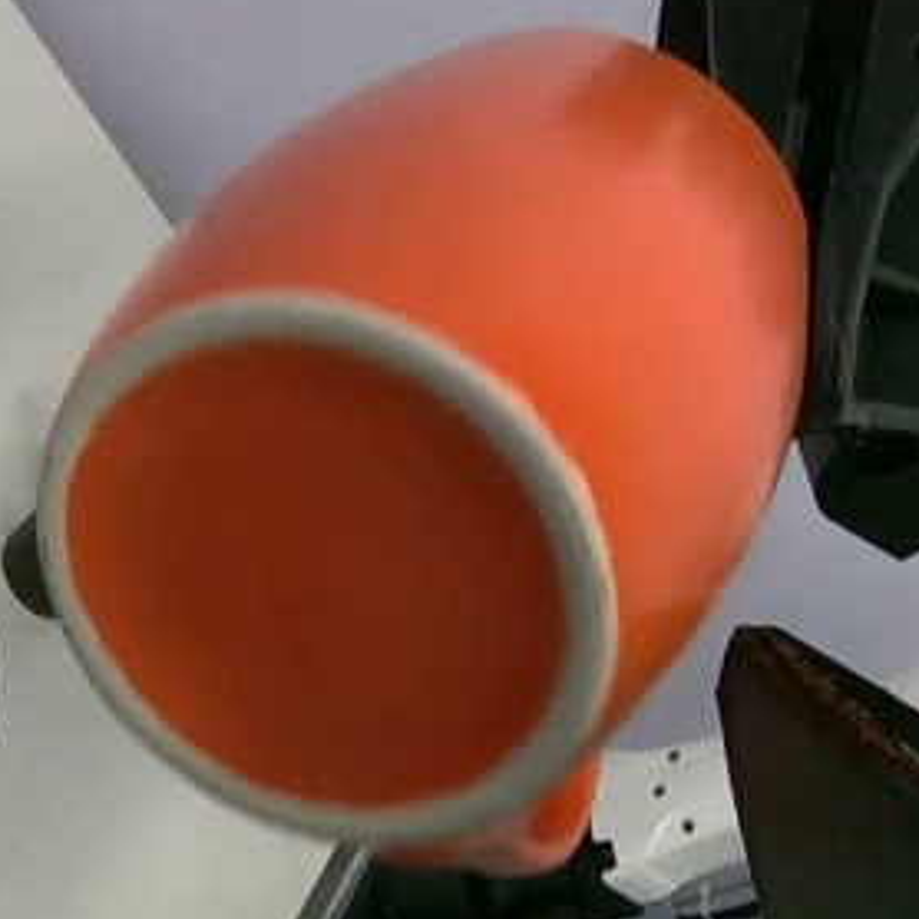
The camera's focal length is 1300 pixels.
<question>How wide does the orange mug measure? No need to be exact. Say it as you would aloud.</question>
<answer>Six centimetres</answer>
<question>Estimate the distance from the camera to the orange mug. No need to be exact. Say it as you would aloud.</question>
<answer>Eleven centimetres</answer>
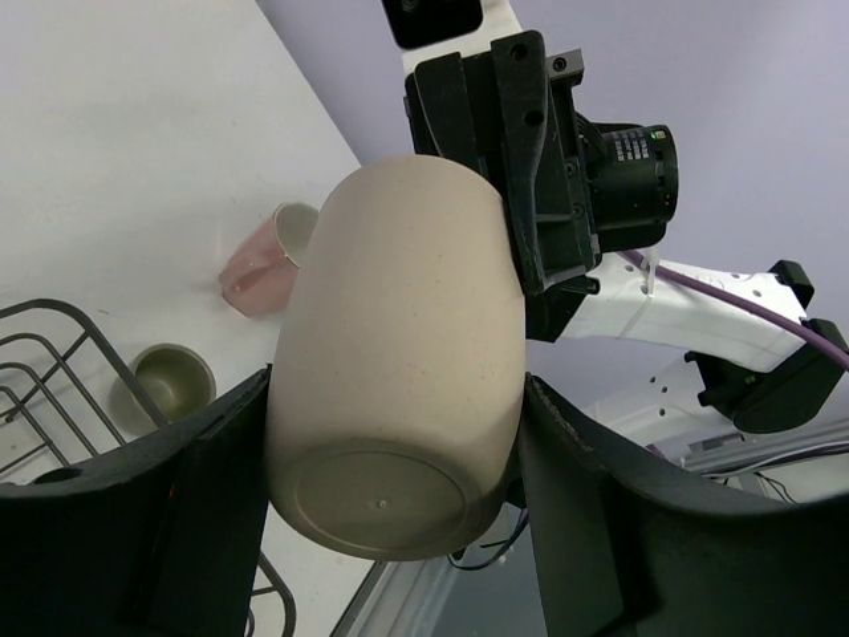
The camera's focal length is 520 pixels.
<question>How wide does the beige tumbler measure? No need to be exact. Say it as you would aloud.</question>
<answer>Six centimetres</answer>
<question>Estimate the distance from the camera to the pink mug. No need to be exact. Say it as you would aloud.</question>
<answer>Forty-seven centimetres</answer>
